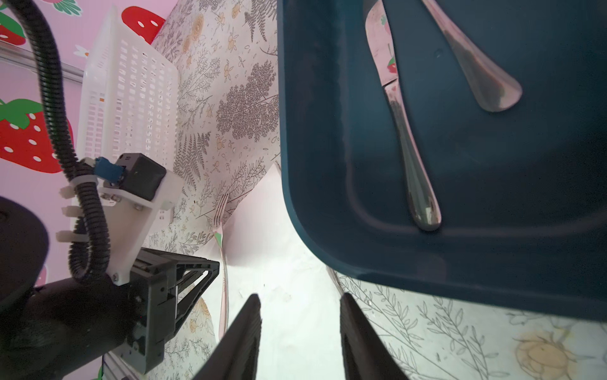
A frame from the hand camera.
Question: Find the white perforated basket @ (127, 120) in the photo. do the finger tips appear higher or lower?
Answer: lower

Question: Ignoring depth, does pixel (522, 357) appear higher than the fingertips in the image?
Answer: no

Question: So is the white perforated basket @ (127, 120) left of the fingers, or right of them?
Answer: left

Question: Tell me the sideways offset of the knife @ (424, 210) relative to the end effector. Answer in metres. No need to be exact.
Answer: right 0.08 m

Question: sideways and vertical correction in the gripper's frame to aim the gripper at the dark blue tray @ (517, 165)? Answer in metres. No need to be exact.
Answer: right 0.12 m, up 0.05 m

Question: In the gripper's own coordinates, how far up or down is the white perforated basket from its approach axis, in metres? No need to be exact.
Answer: up 0.03 m

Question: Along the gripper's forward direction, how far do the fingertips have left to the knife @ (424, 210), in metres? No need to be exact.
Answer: 0.05 m

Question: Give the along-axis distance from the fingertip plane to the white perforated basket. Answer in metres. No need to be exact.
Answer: 0.26 m

